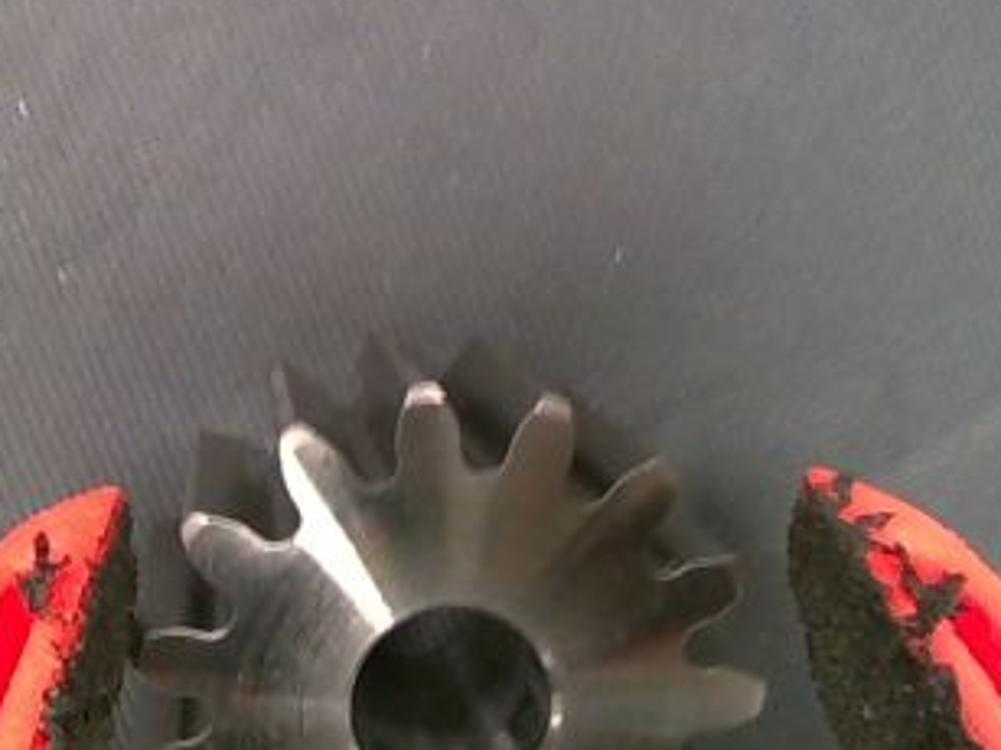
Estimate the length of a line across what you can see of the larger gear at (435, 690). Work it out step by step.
Real size ≈ 4.3 cm
Opposite edges: (141, 654), (724, 727)
Size in pixels = √((724 − 141)² + (727 − 654)²) = 588 px
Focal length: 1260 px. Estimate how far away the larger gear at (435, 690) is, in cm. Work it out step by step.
Distance from the camera = focal length × real size ÷ size in pixels = 1260 × 4.3 ÷ 588 = 9.2 cm
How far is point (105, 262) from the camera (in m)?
0.13
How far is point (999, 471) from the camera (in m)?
0.14
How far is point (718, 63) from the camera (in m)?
0.13
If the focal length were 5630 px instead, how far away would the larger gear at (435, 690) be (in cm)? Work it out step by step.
Distance from the camera = focal length × real size ÷ size in pixels = 5630 × 4.3 ÷ 588 = 41.2 cm
